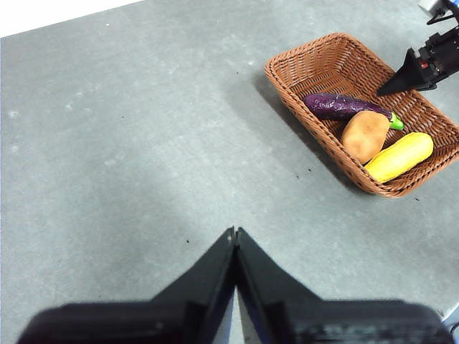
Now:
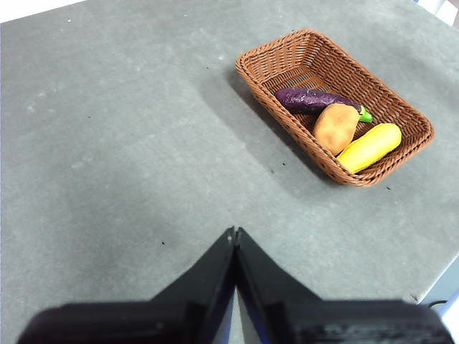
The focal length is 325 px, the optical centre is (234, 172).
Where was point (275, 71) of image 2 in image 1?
[304, 75]
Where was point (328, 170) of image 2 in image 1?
[355, 178]
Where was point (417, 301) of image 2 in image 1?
[444, 317]
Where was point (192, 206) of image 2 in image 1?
[217, 206]
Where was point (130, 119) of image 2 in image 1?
[161, 120]
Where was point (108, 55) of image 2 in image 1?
[143, 58]
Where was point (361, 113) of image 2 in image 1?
[391, 120]
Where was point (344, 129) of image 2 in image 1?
[373, 137]
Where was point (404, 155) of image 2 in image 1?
[435, 166]
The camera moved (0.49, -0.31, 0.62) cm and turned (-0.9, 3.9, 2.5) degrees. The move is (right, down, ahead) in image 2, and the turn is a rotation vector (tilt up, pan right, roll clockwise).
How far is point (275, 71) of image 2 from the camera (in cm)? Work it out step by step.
Match in image 1: (304, 75)
Lens distortion: small
Corrected for the turn = (304, 75) rotated by (0.9, -3.9, -2.5) degrees = (277, 68)
Shift in y = 68 - 71 = -3 px, too small to triangulate
Estimated depth ≈ 60.6 cm
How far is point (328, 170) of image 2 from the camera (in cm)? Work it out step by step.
Match in image 1: (355, 178)
Lens distortion: small
Corrected for the turn = (355, 178) rotated by (0.9, -3.9, -2.5) degrees = (330, 168)
Shift in x = 330 - 328 = 2 px, too small to triangulate
Estimated depth ≈ 47.1 cm
